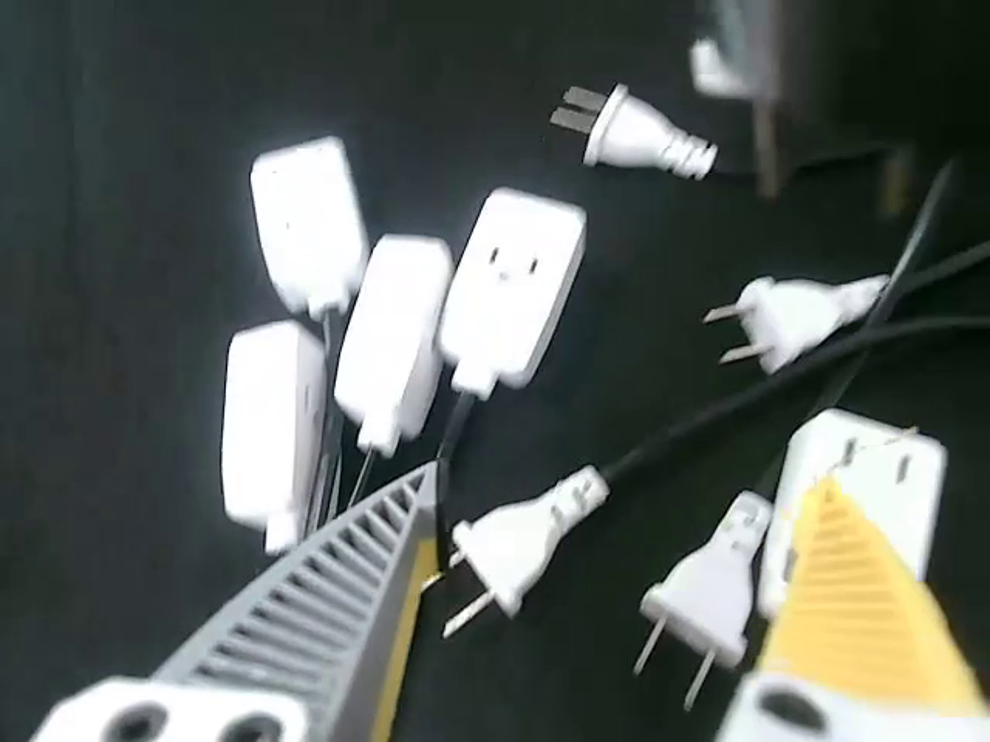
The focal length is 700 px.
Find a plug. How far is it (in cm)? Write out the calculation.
Position in the image: (789, 317)
Edges: (780, 282), (818, 344)
Apparent span = √((818 − 780)² + (344 − 282)²) = 73 px
True span ≈ 2.0 cm
Distance from the camera = focal length × true span / apparent span = 700 × 2.0 / 73 = 19.2 cm
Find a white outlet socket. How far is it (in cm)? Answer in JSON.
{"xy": [888, 467], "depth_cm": 17.2}
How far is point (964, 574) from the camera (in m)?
0.174
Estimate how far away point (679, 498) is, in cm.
18.9
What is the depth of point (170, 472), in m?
0.209
